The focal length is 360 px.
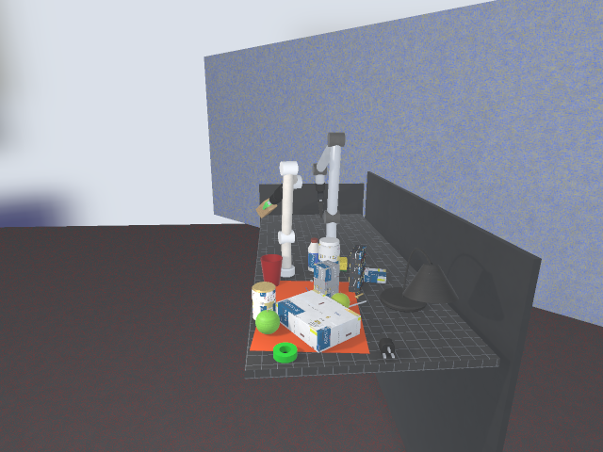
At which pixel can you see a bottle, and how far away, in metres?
(313, 253), 1.500 metres

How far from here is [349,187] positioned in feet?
7.961

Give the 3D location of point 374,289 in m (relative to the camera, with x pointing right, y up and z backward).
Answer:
(0.275, -0.240, -1.362)

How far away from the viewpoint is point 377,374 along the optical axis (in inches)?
89.18

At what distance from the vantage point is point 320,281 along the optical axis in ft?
4.181

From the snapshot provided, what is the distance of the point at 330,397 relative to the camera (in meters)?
2.114

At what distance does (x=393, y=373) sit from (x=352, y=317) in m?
1.112

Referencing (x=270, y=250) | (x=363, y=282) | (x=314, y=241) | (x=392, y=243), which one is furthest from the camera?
(x=392, y=243)

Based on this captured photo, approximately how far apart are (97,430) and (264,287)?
4.901ft

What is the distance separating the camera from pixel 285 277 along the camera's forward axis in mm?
1461

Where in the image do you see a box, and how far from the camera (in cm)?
(318, 319), 103.3 cm

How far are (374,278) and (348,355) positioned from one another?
1.601 ft

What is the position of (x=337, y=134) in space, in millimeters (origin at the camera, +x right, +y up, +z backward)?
(146, 370, -1456)

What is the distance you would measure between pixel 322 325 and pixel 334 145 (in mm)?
763

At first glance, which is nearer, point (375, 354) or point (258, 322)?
point (375, 354)

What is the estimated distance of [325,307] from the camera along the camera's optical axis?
1102mm

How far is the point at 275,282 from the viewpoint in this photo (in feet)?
4.492

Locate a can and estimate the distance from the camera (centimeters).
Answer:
(263, 298), 110.2 centimeters

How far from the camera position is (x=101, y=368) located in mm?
2350
